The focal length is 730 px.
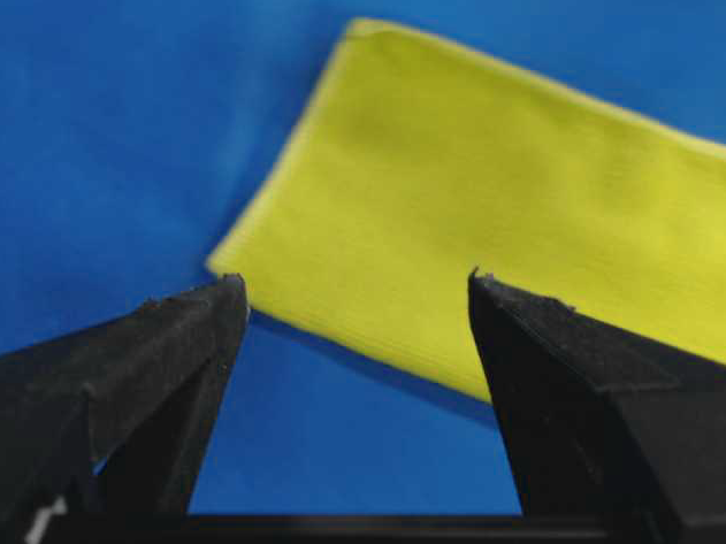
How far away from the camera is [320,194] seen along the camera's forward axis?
27.4cm

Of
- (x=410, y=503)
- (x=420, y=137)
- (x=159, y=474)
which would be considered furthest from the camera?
(x=420, y=137)

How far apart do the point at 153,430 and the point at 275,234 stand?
0.479ft

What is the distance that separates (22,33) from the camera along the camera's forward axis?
12.31 inches

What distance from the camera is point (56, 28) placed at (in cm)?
31.6

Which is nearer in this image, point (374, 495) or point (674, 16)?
point (374, 495)

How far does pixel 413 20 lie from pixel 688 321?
0.579 feet

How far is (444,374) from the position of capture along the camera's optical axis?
0.240 m

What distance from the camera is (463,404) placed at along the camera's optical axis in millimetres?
237

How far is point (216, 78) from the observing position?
30.5cm

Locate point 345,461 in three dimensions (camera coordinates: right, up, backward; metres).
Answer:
(-0.005, -0.058, -0.225)

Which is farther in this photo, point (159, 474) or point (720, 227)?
point (720, 227)

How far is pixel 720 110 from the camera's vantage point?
31.1cm

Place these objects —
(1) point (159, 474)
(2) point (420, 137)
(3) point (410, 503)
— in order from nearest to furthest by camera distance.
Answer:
1. (1) point (159, 474)
2. (3) point (410, 503)
3. (2) point (420, 137)

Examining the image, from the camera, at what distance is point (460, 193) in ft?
0.917

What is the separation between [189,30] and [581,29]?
0.177m

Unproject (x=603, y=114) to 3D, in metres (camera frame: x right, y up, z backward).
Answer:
(0.098, 0.064, -0.300)

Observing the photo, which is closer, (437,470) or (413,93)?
(437,470)

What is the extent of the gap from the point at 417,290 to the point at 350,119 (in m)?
0.082

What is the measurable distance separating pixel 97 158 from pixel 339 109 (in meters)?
0.097

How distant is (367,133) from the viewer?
0.290 m

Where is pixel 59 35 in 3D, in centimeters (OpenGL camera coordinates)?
(-13.2, 10.3, -31.4)

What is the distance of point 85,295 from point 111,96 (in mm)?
93
